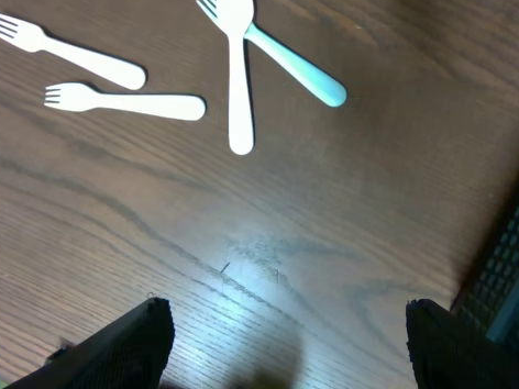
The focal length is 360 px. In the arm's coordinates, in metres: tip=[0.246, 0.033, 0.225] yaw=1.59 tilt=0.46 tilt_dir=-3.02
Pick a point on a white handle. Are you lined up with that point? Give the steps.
White handle: pixel (320, 82)
Where the gripper would land: (296, 227)
Error right in the image ≈ 0.021 m
Error up in the image ≈ 0.133 m
Image right, in the arm's axes = (cos(yaw), sin(yaw)) = (cos(1.59), sin(1.59)) = (-0.019, 1.000)
Image up, in the arm's axes = (-sin(yaw), cos(yaw)) = (-1.000, -0.019)
Move = error right · image right + error up · image up = 0.021 · (-0.019, 1.000) + 0.133 · (-1.000, -0.019) = (-0.133, 0.018) m
New position = tip + move = (0.246, 0.033) + (-0.133, 0.018) = (0.113, 0.051) m
Distance to move = √((-0.133)² + 0.018²) = 0.134 m
Lined up (within 0.02 m)? 0.134 ≥ 0.02, so no
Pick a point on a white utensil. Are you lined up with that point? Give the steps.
White utensil: pixel (22, 33)
Where the gripper would land: (296, 227)
Error right in the image ≈ -0.269 m
Error up in the image ≈ 0.184 m
Image right, in the arm's axes = (cos(yaw), sin(yaw)) = (cos(1.59), sin(1.59)) = (-0.019, 1.000)
Image up, in the arm's axes = (-sin(yaw), cos(yaw)) = (-1.000, -0.019)
Move = error right · image right + error up · image up = -0.269 · (-0.019, 1.000) + 0.184 · (-1.000, -0.019) = (-0.179, -0.272) m
New position = tip + move = (0.246, 0.033) + (-0.179, -0.272) = (0.067, -0.239) m
Distance to move = √((-0.179)² + (-0.272)²) = 0.326 m
Lined up (within 0.02 m)? 0.326 ≥ 0.02, so no
